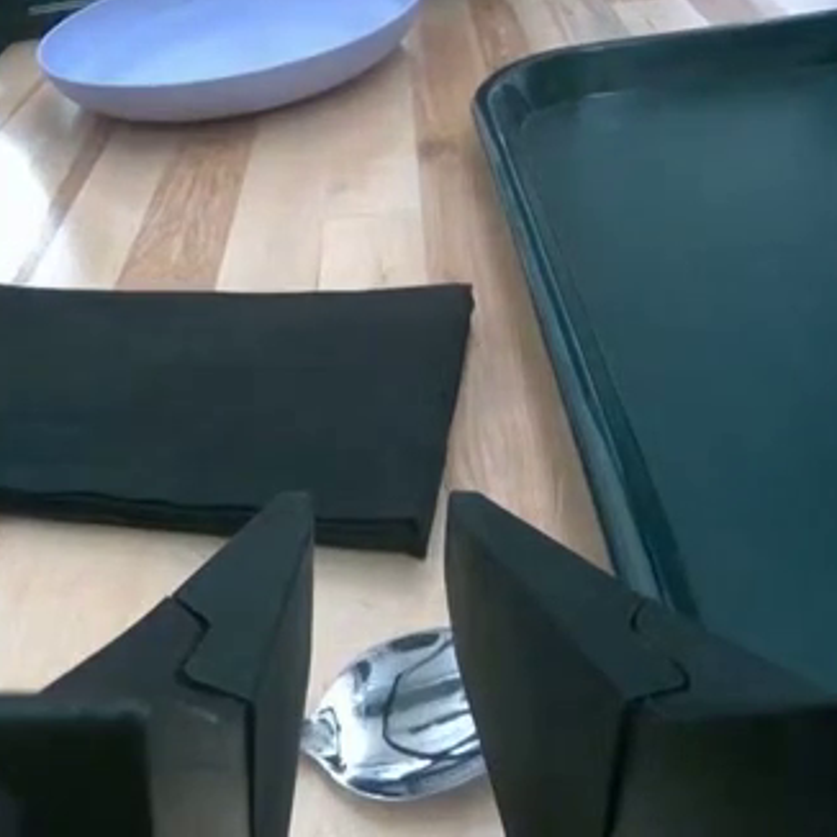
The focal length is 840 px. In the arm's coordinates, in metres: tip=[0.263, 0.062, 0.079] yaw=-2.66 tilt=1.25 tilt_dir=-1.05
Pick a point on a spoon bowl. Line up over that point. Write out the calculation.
Spoon bowl: at (388, 704)
Where the gripper would land: below the image
Gap right in the image ≈ -0.002 m
Gap up in the image ≈ 0.029 m
Image right, in the arm's axes = (cos(yaw), sin(yaw)) = (cos(-2.66), sin(-2.66)) = (-0.886, -0.463)
Image up, in the arm's axes = (-sin(yaw), cos(yaw)) = (0.463, -0.886)
Move = gap right * image right + gap up * image up = -0.002 * (-0.886, -0.463) + 0.029 * (0.463, -0.886) = (0.015, -0.025) m
New position = tip + move = (0.263, 0.062) + (0.015, -0.025) = (0.278, 0.037) m
Length of the move = sqrt(0.015^2 + (-0.025)^2) = 0.029 m
Lined up already (within 0.02 m)? 0.029 >= 0.02, so no
